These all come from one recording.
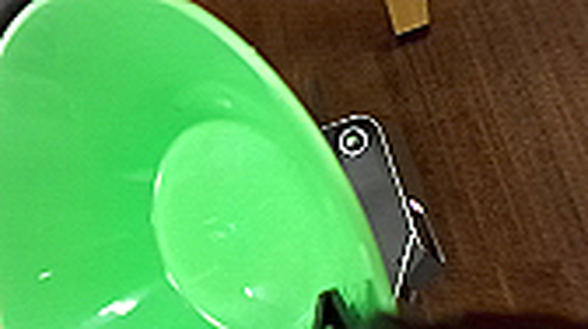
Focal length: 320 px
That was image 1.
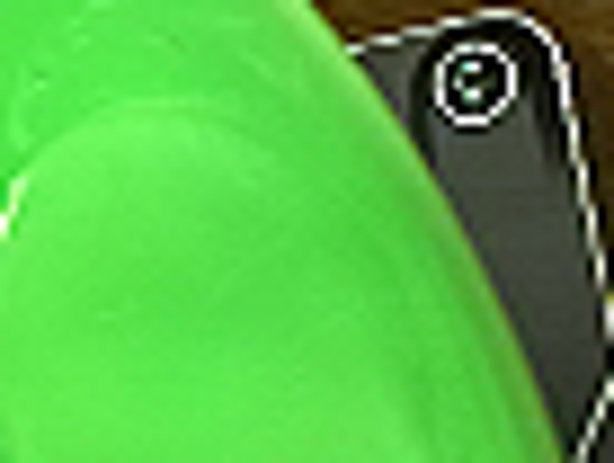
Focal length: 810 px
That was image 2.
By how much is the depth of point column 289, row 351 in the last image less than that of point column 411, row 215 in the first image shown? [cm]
48.6
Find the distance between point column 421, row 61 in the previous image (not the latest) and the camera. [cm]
85.8
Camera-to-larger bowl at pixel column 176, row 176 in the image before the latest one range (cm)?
18.1
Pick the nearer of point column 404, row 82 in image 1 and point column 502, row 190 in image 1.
point column 502, row 190 in image 1
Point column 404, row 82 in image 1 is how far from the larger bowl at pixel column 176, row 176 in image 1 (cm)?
82.3
